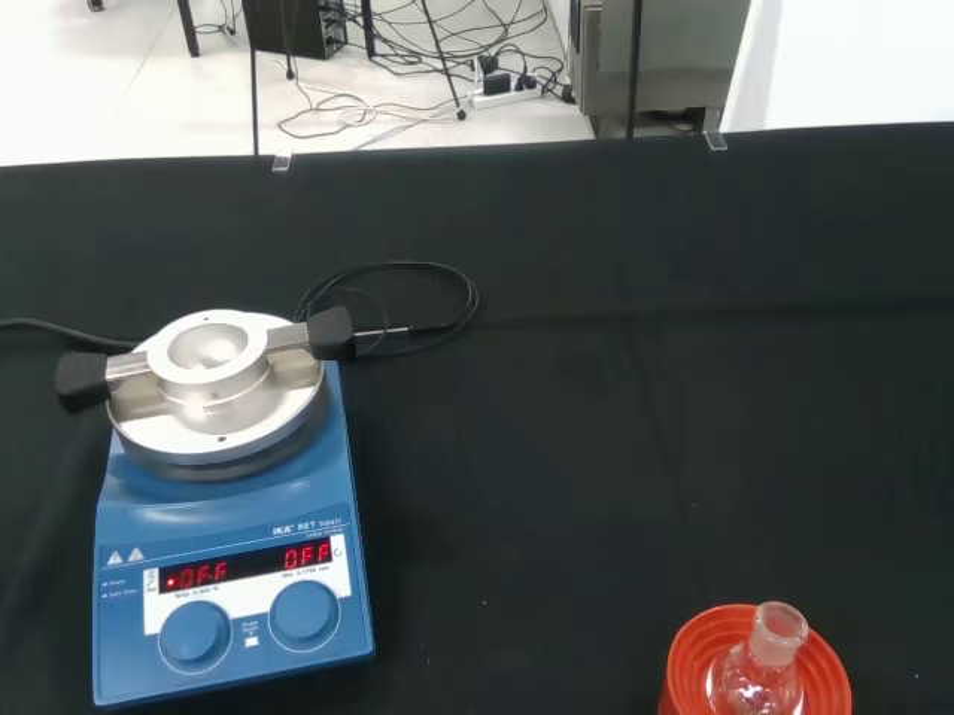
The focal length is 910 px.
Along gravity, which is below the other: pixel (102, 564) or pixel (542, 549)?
pixel (542, 549)

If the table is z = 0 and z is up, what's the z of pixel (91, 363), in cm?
10.7

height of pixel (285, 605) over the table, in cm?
4.4

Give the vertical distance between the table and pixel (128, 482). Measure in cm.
5.6

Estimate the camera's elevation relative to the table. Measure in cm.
49.3

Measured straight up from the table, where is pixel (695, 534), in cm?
0.0

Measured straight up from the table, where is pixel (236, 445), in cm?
8.3

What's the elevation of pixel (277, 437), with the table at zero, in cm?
7.5

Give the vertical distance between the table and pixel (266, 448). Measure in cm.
6.8

